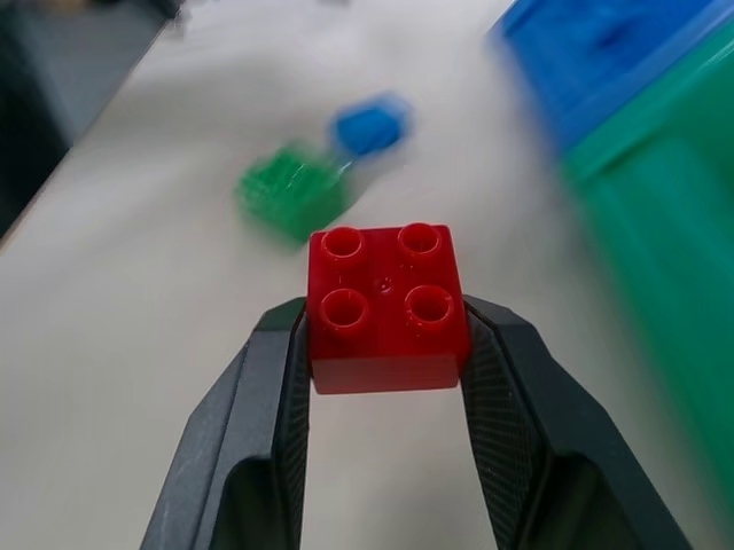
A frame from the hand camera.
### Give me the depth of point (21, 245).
18.4 cm

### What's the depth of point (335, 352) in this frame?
8.5 cm

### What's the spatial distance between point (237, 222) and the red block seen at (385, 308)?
11.9 cm

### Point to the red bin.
not in this picture

